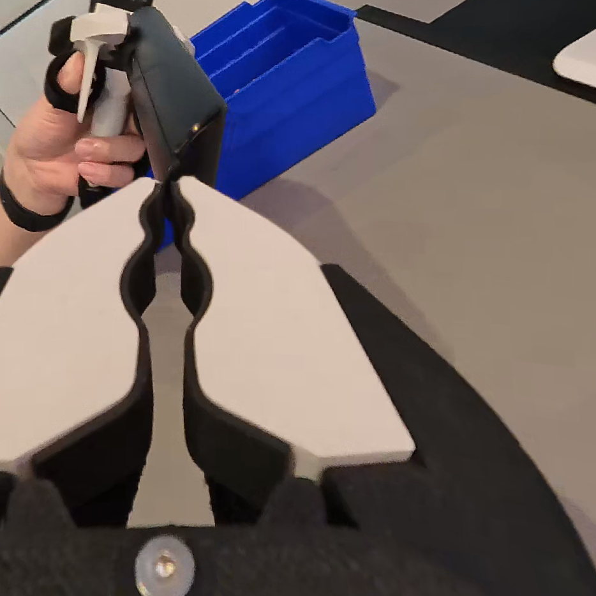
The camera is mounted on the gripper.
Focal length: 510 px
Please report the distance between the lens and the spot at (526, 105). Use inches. Roughly 16.6 in from the viewpoint.
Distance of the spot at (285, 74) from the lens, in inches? I'd say 16.6 in.
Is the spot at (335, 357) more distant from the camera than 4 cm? Yes
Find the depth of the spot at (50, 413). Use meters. Roughly 0.067 m from the viewpoint.
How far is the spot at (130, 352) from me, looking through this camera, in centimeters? It's 7.7 cm away.
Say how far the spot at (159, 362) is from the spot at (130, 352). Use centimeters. Best guess: 34.1 cm.
